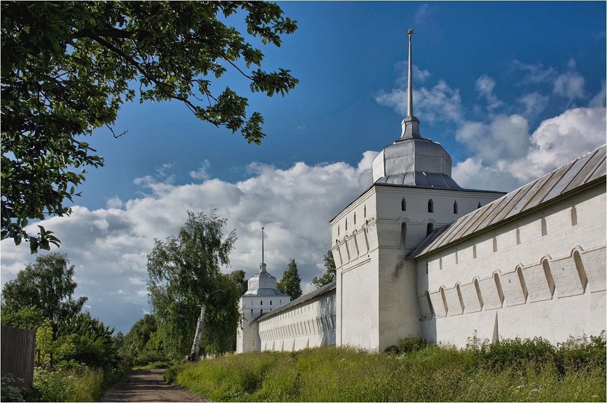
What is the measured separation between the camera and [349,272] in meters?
25.4

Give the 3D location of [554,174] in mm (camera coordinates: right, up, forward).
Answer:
(6828, 740, 15422)

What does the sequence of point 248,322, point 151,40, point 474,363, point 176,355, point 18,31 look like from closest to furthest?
point 18,31 → point 151,40 → point 474,363 → point 176,355 → point 248,322

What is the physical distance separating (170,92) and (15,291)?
130 ft

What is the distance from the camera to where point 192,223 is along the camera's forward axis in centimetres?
3422

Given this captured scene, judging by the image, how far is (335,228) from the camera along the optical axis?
27609mm

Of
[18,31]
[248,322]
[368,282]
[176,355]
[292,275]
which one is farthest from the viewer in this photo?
[292,275]

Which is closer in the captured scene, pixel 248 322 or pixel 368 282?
pixel 368 282

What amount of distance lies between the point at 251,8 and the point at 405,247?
15590 mm

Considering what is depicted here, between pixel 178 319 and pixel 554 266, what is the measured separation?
76.9 feet

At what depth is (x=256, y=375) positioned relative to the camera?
1769cm

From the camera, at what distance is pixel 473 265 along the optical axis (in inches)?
670

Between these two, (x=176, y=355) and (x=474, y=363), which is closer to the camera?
(x=474, y=363)

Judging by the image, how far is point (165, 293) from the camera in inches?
1275

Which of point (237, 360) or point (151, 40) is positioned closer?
point (151, 40)

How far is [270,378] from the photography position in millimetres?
16766

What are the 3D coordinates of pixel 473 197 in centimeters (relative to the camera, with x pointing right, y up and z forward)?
(696, 17, 2319)

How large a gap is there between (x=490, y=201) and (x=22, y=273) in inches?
1384

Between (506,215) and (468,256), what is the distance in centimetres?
239

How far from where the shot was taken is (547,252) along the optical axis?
45.1ft

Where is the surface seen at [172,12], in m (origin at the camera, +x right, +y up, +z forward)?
(-1.70, 2.46, 7.37)

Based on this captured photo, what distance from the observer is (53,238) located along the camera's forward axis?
591cm

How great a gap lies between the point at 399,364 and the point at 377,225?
765 cm
